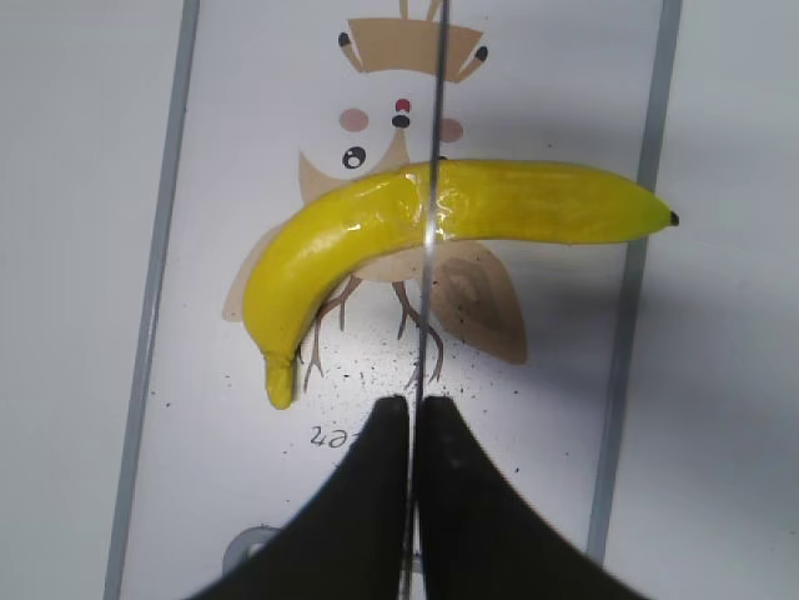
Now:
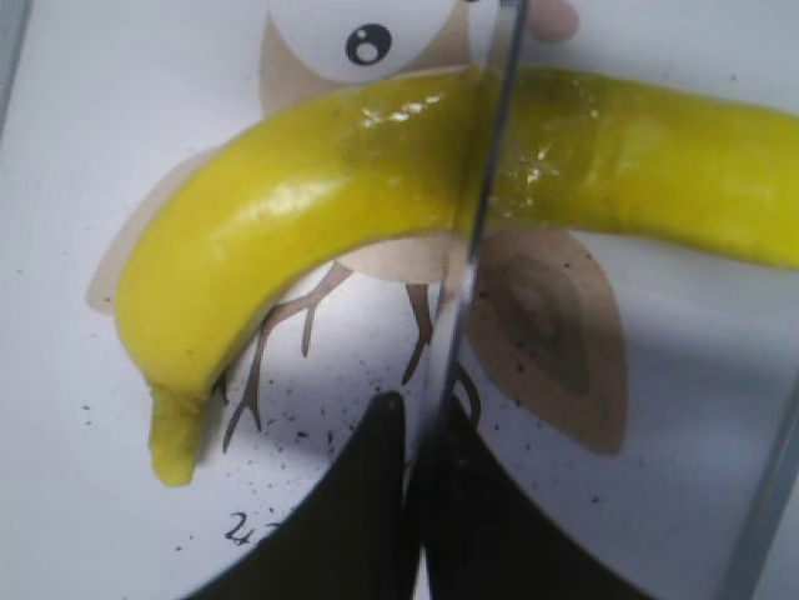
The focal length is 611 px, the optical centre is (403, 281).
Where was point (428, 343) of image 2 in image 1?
[409, 314]
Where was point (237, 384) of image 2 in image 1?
[307, 351]
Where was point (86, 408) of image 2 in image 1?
[227, 376]
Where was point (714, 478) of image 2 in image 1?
[583, 369]
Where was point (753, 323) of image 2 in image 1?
[587, 277]
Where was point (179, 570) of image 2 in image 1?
[287, 464]
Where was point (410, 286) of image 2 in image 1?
[394, 283]
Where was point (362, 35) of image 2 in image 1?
[350, 153]
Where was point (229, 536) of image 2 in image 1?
[312, 441]
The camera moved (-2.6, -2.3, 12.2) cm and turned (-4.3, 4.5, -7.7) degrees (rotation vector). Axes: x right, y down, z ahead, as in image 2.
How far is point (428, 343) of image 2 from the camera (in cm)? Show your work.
Same point in image 1: (409, 314)
Lens distortion: small
Corrected for the turn = (409, 314) rotated by (4.3, -4.5, 7.7) degrees = (360, 266)
Parallax in y = 266 - 343 = -77 px
Pixels from centre = 266 - 281 = -15 px
Depth = (focal length * move down - pixels from centre * move ahead) / parallax = (611 * (-2.3) - (-15) * 12.2) / (-77) = (-1405.3 - (-183)) / (-77) = -1222.3 / (-77) = 15.9 cm
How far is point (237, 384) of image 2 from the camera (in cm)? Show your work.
Same point in image 1: (307, 351)
Lens distortion: small
Corrected for the turn = (307, 351) rotated by (4.3, -4.5, 7.7) degrees = (252, 289)
Parallax in y = 289 - 384 = -95 px
Pixels from centre = 289 - 281 = 8 px
Depth = (focal length * move down - pixels from centre * move ahead) / parallax = (611 * (-2.3) - 8 * 12.2) / (-95) = (-1405.3 - 97.6) / (-95) = -1502.9 / (-95) = 15.8 cm
